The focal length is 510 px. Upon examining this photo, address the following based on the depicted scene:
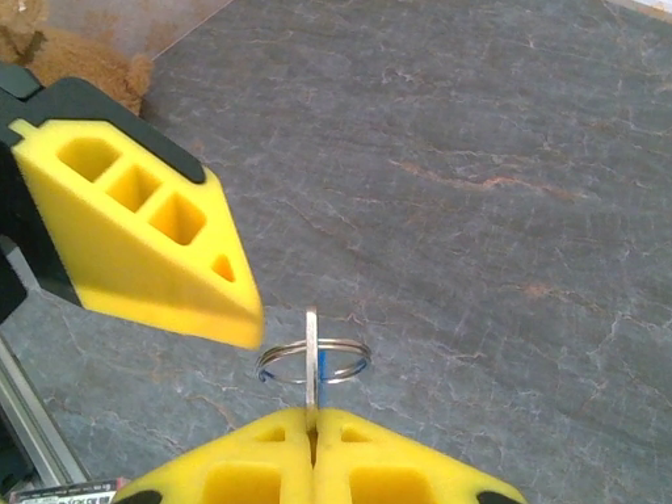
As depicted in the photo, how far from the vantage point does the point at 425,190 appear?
1.602ft

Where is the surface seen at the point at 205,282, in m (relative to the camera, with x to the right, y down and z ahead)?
(-0.028, 0.006, 0.107)

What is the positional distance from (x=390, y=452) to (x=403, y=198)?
0.42 m

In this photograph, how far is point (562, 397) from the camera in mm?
383

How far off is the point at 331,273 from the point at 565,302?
7.64 inches

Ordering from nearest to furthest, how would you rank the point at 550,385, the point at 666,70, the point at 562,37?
the point at 550,385, the point at 666,70, the point at 562,37

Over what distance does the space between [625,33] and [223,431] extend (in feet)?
1.84

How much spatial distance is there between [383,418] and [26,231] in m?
0.32

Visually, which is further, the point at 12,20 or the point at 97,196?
the point at 12,20

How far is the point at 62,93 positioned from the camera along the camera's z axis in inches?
4.46

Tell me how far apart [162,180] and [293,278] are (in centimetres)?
35.4

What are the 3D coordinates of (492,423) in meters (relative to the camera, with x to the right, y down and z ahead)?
(0.115, 0.126, 0.382)

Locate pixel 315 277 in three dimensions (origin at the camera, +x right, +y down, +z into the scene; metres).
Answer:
(-0.019, 0.023, 0.463)

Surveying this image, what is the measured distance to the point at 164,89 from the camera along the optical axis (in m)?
0.62

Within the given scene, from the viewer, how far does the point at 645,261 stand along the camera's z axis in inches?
16.63

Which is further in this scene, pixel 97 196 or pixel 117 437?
pixel 117 437

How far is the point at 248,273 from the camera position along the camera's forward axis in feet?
0.37

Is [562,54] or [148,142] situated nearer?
[148,142]

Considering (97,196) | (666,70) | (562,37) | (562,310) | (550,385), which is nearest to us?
(97,196)

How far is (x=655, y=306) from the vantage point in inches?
15.89

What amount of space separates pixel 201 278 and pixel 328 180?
1.357 feet

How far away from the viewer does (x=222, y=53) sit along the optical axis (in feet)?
2.09

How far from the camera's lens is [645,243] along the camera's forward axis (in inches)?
16.92
